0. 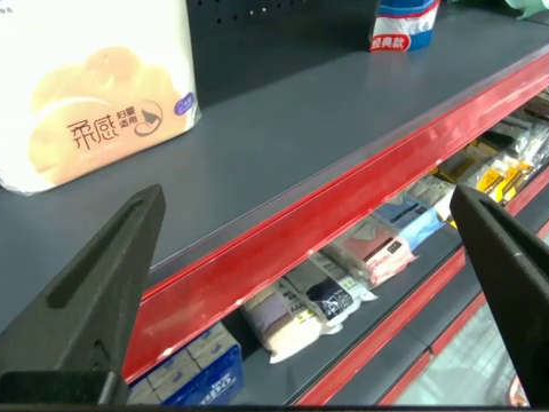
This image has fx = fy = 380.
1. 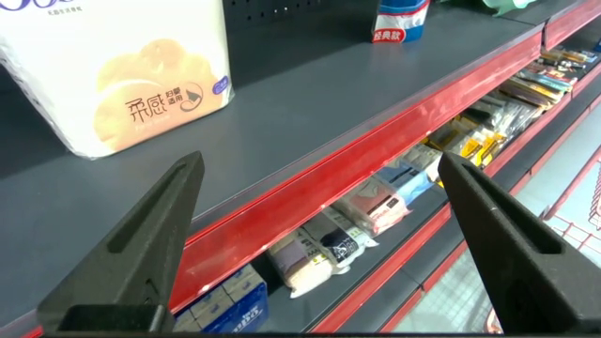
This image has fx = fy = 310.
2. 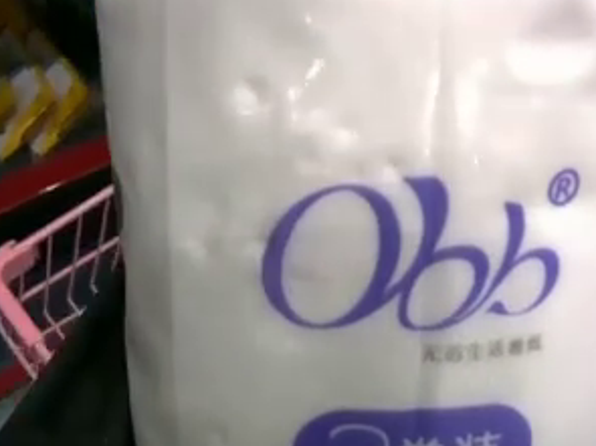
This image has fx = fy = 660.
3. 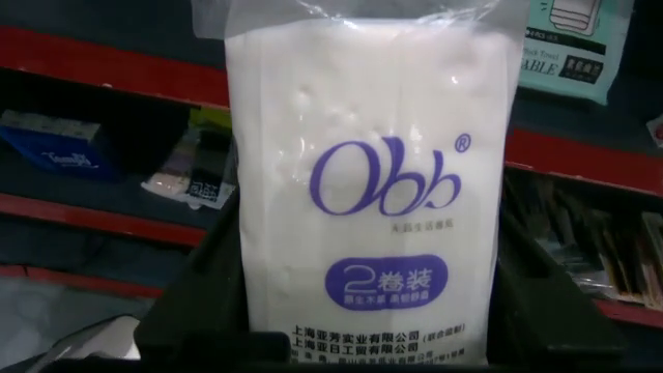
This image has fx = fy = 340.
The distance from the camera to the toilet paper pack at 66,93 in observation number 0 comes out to 235 millimeters.
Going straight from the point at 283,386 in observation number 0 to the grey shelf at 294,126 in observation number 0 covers 436 millimeters.
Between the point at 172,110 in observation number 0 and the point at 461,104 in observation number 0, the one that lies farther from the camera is the point at 461,104 in observation number 0.
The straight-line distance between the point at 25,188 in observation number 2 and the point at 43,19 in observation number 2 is 225 millimeters.
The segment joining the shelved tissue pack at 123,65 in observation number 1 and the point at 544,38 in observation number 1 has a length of 610 millimeters.
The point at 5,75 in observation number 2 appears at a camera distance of 785 millimeters.
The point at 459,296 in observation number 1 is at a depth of 1132 millimeters.
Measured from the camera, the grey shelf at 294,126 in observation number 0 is 315 millimeters away.
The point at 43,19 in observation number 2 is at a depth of 860 millimeters.
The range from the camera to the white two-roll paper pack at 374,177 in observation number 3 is 71 millimeters.
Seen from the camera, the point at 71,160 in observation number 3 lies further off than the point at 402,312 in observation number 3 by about 581 millimeters.
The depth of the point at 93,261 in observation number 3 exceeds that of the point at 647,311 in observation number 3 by 327 millimeters.
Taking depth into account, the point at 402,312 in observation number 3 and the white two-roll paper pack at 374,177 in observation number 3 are 32 millimeters apart.
